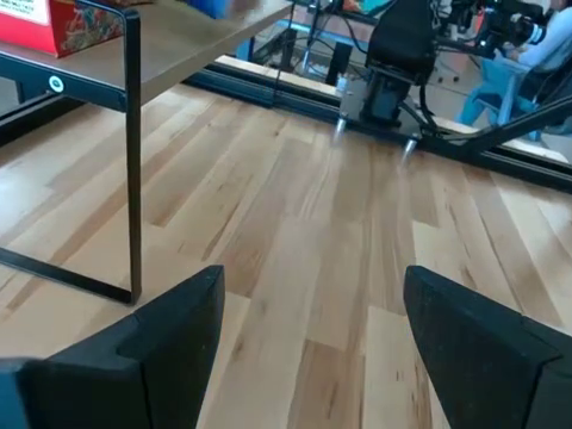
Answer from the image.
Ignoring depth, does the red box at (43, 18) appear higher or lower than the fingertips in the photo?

higher

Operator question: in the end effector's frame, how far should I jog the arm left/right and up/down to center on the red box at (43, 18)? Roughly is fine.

left by 5 inches; up by 3 inches

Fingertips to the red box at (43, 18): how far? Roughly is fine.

7 inches

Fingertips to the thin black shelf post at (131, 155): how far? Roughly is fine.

5 inches

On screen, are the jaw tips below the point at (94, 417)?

no

